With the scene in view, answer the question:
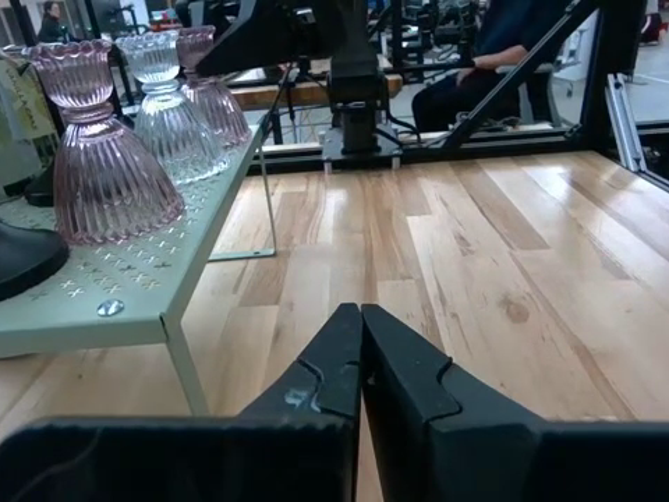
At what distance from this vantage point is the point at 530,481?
0.119 ft

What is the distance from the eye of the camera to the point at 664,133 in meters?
0.818

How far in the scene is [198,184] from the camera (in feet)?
0.991

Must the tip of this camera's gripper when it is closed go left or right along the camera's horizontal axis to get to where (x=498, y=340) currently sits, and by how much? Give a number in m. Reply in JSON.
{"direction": "right", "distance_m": 0.115}

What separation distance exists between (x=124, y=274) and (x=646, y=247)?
18.21 inches

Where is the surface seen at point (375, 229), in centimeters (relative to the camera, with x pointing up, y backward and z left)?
(2.5, -53.0, -4.7)

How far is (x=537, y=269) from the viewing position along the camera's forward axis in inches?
16.68

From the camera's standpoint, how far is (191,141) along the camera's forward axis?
0.338 meters

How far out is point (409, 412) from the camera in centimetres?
6.6

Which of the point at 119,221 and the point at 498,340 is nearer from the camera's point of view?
the point at 119,221

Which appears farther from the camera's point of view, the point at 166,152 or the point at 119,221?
the point at 166,152

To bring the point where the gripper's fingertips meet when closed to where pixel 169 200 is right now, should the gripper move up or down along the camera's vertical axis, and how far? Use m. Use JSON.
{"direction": "up", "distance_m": 0.050}

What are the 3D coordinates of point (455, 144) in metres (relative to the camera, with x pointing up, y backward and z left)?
(0.189, -0.807, -0.213)

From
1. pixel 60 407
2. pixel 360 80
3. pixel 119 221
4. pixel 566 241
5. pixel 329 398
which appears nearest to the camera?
pixel 329 398

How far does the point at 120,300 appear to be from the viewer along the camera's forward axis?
0.620 feet

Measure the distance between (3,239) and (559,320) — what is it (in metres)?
0.371

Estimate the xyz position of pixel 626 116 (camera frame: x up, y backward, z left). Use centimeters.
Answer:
(22.5, -76.2, -48.7)

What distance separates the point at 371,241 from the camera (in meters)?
0.501

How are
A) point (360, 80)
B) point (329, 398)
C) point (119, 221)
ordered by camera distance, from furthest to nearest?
point (360, 80), point (119, 221), point (329, 398)

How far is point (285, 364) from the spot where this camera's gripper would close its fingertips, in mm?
239

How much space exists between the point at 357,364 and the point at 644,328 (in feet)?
1.156

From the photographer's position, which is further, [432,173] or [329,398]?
[432,173]

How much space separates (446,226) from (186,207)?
0.329 meters

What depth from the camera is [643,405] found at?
0.278 metres

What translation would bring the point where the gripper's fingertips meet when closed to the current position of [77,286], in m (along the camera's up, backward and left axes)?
(0.004, -0.093, 0.125)

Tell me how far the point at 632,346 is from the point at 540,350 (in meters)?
0.065

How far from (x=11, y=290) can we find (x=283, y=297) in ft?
0.788
